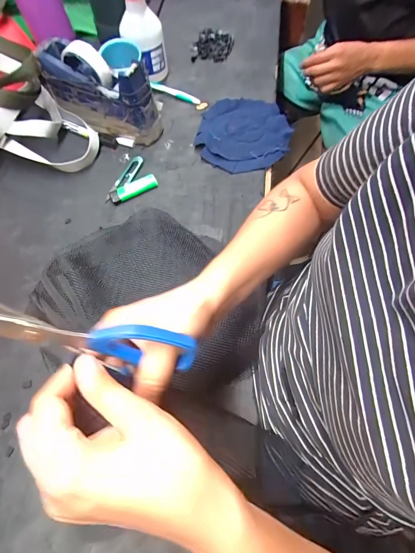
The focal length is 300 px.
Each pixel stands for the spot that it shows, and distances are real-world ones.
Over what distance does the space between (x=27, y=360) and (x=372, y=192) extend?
0.44 m

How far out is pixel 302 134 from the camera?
4.518ft

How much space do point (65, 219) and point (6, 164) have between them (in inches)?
6.51

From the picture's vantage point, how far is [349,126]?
82.2 centimetres

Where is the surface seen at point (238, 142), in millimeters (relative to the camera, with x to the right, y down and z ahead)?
(55, -242, 546)

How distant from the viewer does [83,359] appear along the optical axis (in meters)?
0.19

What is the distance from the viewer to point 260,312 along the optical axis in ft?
1.38

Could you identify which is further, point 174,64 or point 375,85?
point 375,85

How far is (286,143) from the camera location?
549 millimetres

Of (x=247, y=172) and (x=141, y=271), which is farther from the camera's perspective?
(x=247, y=172)

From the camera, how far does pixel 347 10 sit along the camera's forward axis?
0.70 metres

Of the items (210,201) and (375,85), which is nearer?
(210,201)

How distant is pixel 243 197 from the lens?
0.50 meters

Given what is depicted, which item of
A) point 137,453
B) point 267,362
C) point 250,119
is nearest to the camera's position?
point 137,453

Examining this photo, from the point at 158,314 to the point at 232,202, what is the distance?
302 millimetres

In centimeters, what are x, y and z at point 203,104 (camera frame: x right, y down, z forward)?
(-0.8, -33.1, 58.6)

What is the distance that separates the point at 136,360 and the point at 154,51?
0.60 m

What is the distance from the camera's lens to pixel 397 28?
64.5cm

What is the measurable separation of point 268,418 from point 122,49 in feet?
2.16

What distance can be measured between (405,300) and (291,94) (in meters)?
0.87

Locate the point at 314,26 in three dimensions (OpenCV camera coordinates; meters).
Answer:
(0.402, -0.936, 1.135)

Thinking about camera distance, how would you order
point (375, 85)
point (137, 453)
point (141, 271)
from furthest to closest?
point (375, 85) > point (141, 271) > point (137, 453)

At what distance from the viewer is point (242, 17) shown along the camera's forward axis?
0.68m
